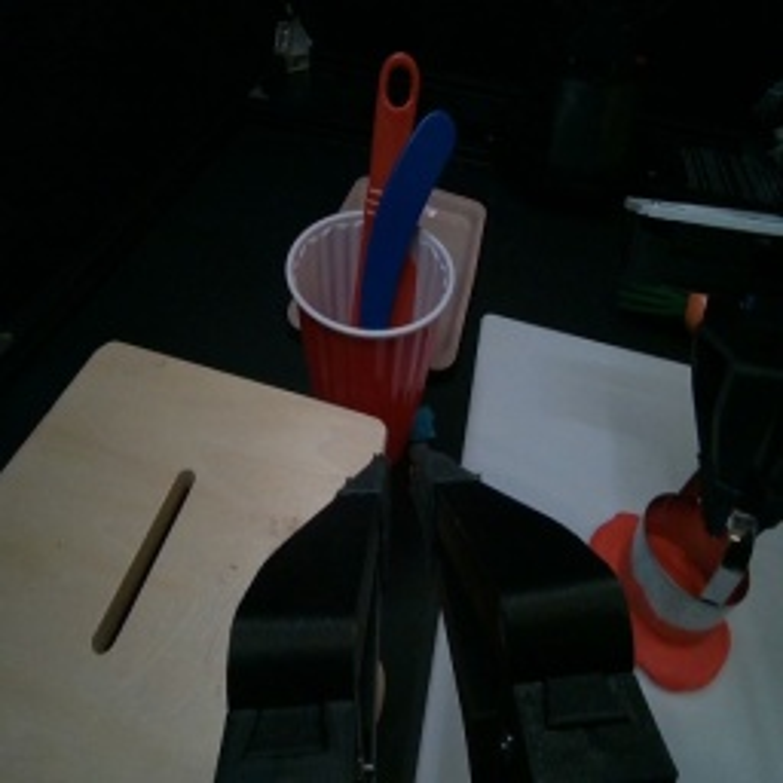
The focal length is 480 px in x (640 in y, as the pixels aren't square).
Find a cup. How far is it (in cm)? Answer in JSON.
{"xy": [380, 374], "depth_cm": 26.2}
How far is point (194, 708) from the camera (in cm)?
14.8
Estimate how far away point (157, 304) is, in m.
0.416
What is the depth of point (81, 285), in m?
0.409
